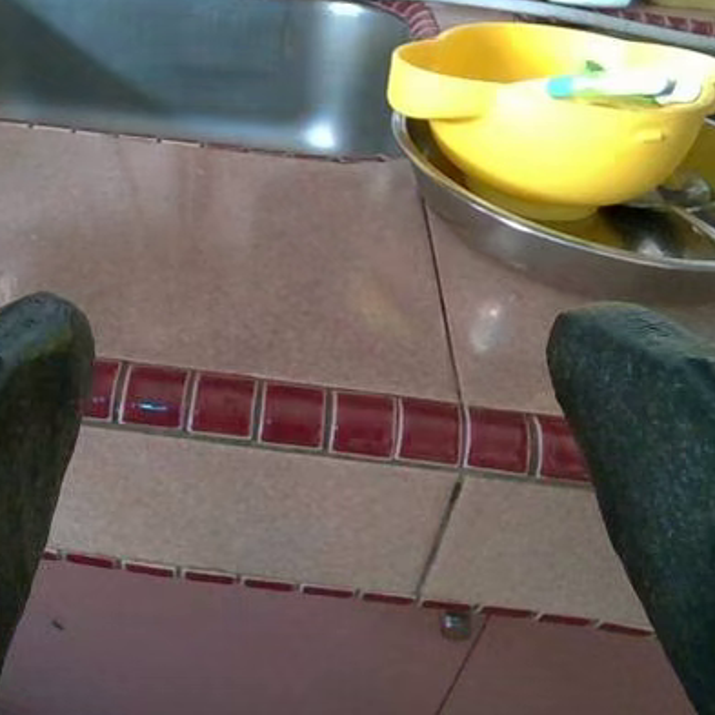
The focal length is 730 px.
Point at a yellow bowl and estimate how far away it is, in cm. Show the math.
Position in the image: (548, 159)
Opposite edges: (388, 94), (690, 148)
Size in pixels = √((690 − 388)² + (148 − 94)²) = 307 px
True size ≈ 11.4 cm
Depth = focal length × true size / size in pixels = 730 × 11.4 / 307 = 27.1 cm
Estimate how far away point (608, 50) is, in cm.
33.4
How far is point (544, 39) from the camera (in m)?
0.340
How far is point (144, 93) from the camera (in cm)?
66.9
